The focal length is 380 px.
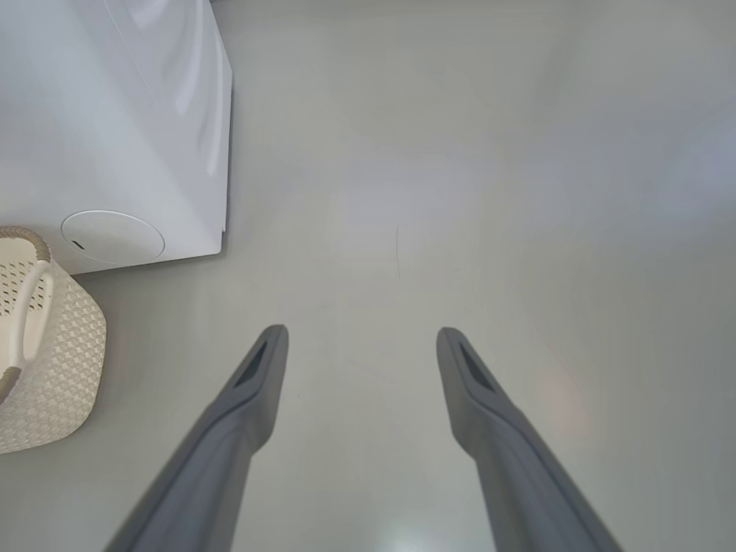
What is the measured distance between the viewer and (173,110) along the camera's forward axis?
382 millimetres

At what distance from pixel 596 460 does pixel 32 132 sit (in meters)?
0.576

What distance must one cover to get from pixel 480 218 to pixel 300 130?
330 mm

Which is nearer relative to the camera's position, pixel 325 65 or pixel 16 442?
pixel 16 442

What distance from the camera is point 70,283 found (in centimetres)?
37.4

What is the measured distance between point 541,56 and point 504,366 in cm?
61.3

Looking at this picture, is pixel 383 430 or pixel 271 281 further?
pixel 271 281

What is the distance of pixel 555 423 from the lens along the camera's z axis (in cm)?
37.3

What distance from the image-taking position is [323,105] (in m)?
0.654

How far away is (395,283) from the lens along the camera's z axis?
0.461 m

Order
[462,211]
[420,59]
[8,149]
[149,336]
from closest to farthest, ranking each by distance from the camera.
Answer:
[8,149] → [149,336] → [462,211] → [420,59]

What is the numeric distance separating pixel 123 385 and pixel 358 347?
268 mm

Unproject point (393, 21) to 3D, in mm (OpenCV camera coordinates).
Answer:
(56, -548, 801)

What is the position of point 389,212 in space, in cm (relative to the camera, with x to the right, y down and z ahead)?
(2.9, -8.7, 52.0)

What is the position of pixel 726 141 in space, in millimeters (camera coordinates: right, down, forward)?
(541, -203, 565)

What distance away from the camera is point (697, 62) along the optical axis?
67.3 cm

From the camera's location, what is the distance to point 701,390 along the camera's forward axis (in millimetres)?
383

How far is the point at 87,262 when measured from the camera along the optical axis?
0.444 meters

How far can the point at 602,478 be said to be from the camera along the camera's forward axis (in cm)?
34.7

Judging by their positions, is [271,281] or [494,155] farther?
[494,155]

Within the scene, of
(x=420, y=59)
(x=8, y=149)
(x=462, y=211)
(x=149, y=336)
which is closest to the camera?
(x=8, y=149)

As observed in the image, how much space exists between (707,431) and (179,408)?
53.0 centimetres

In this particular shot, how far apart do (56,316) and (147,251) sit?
126mm
